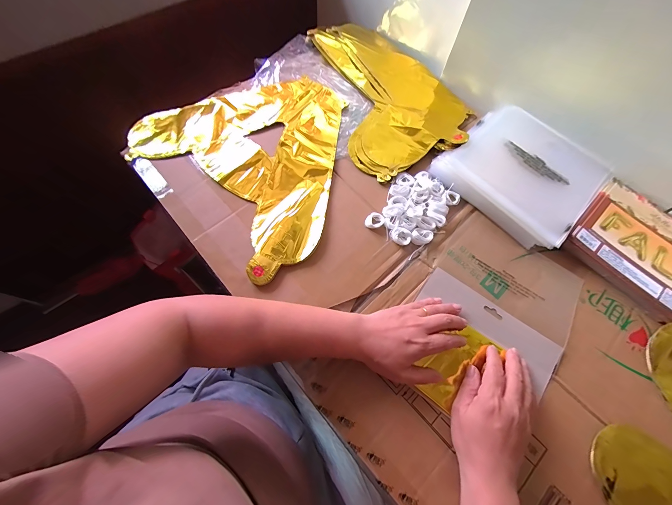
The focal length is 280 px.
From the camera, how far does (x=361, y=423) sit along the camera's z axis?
348 mm

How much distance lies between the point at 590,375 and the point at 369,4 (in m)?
1.01

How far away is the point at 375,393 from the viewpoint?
14.19 inches

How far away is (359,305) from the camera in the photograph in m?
0.41

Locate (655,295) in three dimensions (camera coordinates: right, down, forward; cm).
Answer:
(45.2, 6.0, 39.9)

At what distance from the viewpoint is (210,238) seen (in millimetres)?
438

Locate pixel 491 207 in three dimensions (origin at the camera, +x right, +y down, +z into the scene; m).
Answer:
(0.248, -0.072, 0.449)

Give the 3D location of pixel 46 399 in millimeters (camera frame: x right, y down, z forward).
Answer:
(-191, 97, 186)

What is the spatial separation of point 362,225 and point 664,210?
1.644 feet

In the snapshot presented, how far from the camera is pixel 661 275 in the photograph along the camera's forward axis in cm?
41.2

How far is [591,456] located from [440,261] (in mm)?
289

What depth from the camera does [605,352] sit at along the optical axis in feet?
1.27

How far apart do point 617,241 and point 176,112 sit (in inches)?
31.04

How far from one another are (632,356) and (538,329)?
0.424 feet

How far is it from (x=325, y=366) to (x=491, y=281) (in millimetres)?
272

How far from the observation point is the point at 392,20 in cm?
69.9

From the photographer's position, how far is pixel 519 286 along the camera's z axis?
16.49 inches

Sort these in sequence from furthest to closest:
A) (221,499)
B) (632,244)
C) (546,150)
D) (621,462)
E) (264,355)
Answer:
(546,150) > (632,244) > (621,462) > (264,355) > (221,499)

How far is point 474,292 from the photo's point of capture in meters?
0.41

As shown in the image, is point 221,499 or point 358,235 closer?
point 221,499

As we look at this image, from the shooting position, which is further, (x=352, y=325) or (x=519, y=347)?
(x=519, y=347)

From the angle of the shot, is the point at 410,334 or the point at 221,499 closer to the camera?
the point at 221,499

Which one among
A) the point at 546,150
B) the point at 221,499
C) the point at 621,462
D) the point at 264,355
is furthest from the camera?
the point at 546,150
